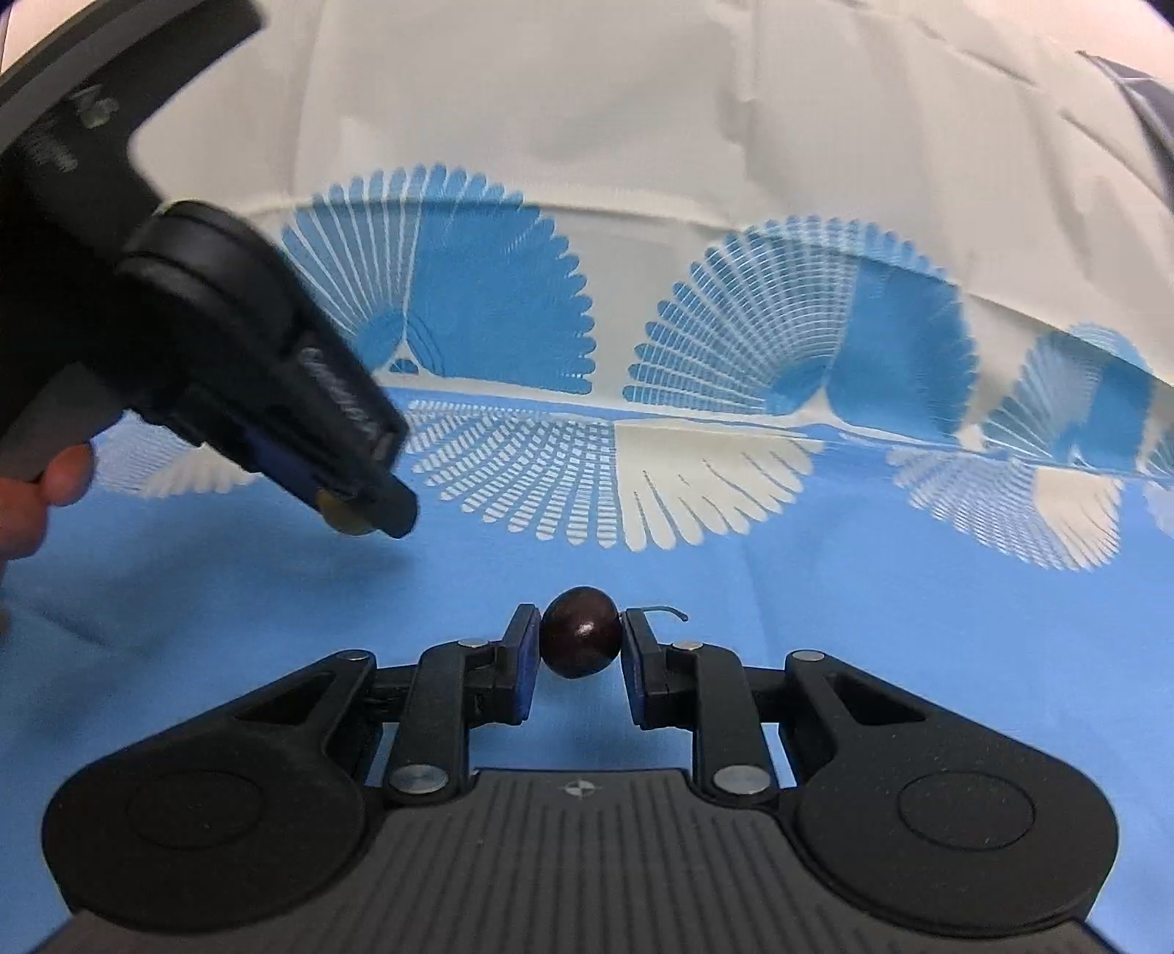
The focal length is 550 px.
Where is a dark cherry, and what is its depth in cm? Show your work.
Location: (580, 637)
Edge pixels: (580, 586), (580, 677)
Size in the image = 677 - 586 = 91 px
Actual size ≈ 2.4 cm
Distance from the camera = focal length · actual size / size in the image = 550 · 2.4 / 91 = 14.5 cm
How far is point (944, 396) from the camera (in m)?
0.348
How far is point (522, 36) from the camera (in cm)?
27.9
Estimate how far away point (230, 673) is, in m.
0.178
